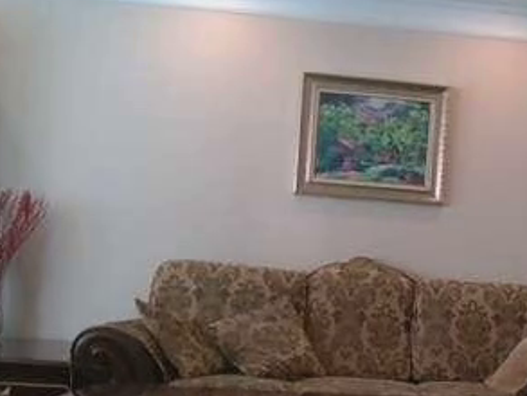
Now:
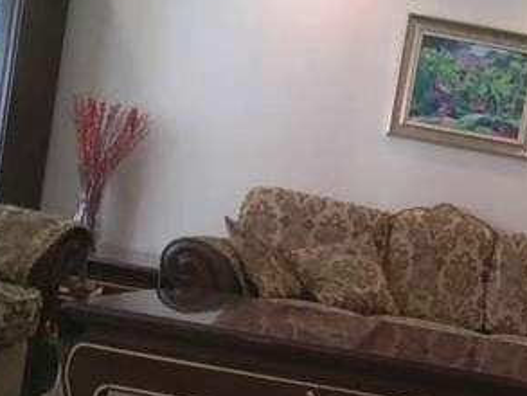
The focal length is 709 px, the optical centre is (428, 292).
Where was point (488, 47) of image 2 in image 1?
[385, 99]
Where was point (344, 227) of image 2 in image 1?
[261, 293]
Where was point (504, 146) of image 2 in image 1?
[412, 194]
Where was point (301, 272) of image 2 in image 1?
[221, 345]
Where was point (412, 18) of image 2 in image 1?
[307, 77]
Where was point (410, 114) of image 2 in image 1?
[316, 171]
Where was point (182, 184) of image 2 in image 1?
[86, 265]
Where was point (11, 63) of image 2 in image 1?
out of view
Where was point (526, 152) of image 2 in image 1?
[434, 197]
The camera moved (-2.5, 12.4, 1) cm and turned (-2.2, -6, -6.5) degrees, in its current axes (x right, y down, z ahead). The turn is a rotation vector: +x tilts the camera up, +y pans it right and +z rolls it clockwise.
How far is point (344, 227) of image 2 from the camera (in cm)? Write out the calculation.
Match in image 1: (261, 293)
Lens distortion: small
With the camera's turn undone = (261, 293) rotated by (2.2, 6, 6.5) degrees = (340, 252)
Parallax in y = 252 - 227 = 25 px
Pixels from centre = 252 - 292 = -40 px
Depth = (focal length * move down - pixels from centre * move ahead) / parallax = (709 * 12.4 - (-40) * 1) / 25 = (8791.6 - (-40)) / 25 = 8831.6 / 25 = 353.3 cm
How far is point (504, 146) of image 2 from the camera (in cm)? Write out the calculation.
Match in image 1: (412, 194)
Lens distortion: small
With the camera's turn undone = (412, 194) rotated by (2.2, 6, 6.5) degrees = (499, 169)
Parallax in y = 169 - 146 = 23 px
Pixels from centre = 169 - 292 = -123 px
Depth = (focal length * move down - pixels from centre * move ahead) / parallax = (709 * 12.4 - (-123) * 1) / 23 = (8791.6 - (-123)) / 23 = 8914.6 / 23 = 387.6 cm
